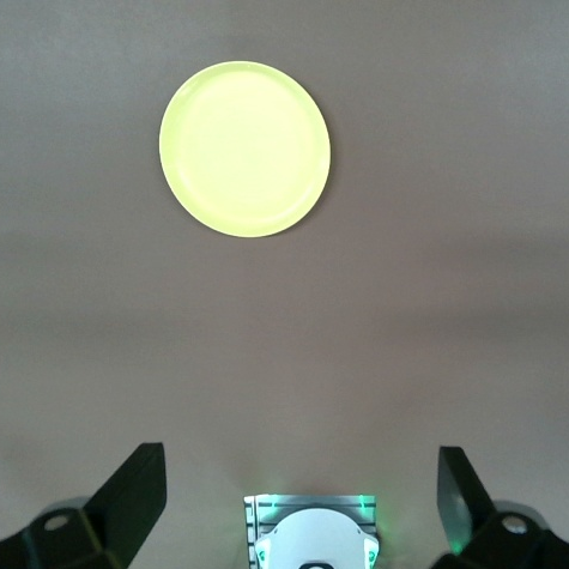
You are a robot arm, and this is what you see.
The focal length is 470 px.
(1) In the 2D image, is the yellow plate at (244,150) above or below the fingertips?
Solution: Above
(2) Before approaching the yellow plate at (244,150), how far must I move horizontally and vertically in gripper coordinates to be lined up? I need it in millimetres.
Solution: Left 88 millimetres and up 172 millimetres
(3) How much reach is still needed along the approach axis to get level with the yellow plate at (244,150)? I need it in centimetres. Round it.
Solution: 37 centimetres
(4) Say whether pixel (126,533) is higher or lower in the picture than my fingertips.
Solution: Lower
